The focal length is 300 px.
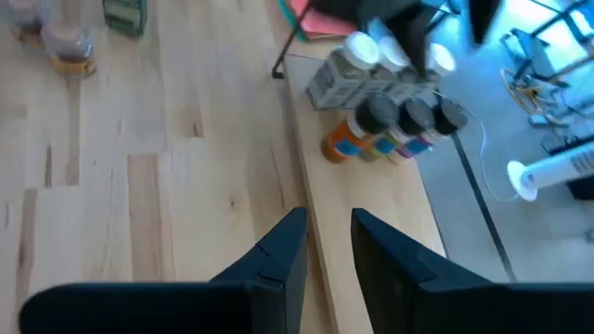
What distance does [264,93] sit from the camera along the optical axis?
45.0 cm

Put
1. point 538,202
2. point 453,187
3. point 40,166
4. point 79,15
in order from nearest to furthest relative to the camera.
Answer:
1. point 40,166
2. point 79,15
3. point 453,187
4. point 538,202

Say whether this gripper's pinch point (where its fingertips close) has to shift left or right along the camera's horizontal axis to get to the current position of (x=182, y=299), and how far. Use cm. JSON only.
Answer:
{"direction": "left", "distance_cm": 2.5}

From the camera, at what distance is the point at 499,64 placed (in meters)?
2.71

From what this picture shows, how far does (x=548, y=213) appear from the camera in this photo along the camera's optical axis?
2154mm

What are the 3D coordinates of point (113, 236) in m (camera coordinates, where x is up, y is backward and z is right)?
(-0.067, -0.301, -0.191)

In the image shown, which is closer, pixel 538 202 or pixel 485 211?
pixel 485 211

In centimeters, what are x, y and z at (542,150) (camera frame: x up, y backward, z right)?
(15.5, -244.8, 197.4)

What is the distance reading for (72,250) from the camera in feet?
0.93

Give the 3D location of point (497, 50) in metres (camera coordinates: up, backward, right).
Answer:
(1.121, -2.799, 1.837)

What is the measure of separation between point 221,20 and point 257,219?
0.32m

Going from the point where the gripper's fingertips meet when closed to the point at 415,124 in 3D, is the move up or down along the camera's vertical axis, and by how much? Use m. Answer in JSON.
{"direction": "up", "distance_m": 0.069}

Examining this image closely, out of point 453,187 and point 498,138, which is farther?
point 498,138

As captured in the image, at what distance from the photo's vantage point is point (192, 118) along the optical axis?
0.39m

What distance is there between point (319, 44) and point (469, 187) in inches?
66.75

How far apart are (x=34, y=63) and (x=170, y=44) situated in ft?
0.50

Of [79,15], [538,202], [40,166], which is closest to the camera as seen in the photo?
[40,166]

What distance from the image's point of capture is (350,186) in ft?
1.30

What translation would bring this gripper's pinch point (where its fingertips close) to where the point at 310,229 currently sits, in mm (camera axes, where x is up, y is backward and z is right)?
(-61, -289, 0)

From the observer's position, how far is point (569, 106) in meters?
2.59

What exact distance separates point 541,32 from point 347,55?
3.64 m

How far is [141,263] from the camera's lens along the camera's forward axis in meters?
0.30

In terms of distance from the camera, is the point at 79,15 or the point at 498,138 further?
the point at 498,138

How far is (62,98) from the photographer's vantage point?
327 mm

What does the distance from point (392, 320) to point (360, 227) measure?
1.07 inches

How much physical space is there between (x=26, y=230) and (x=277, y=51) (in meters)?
0.39

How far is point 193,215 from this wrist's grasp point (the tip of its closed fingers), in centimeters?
27.1
